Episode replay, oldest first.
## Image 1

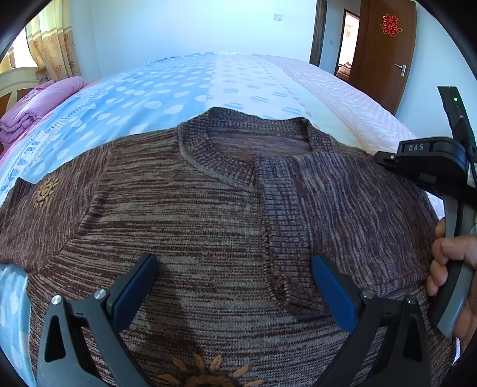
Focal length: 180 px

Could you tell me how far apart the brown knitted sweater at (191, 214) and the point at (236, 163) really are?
0.064 meters
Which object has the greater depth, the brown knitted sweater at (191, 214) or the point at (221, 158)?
The point at (221, 158)
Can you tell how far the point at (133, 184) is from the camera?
0.142 meters
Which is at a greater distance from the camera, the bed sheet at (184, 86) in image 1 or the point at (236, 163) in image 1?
The bed sheet at (184, 86) in image 1
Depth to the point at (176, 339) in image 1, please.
0.074 meters
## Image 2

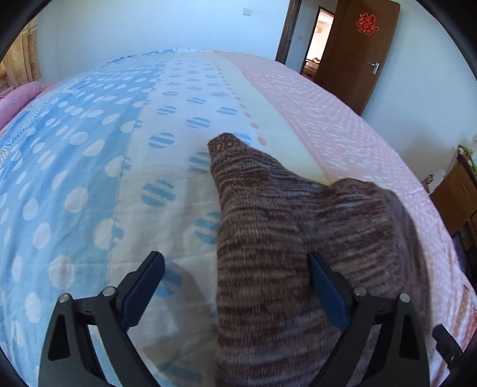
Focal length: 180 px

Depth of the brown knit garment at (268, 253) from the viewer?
0.089 meters
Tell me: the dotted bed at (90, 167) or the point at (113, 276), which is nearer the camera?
The point at (113, 276)
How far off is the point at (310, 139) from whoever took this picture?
0.225 meters
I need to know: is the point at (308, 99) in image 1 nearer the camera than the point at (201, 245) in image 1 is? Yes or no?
No
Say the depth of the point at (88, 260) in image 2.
0.090 meters
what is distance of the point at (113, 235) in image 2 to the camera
0.105 meters
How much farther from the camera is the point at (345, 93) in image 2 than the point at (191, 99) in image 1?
1.344 meters
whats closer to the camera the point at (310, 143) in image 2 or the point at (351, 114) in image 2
The point at (310, 143) in image 2
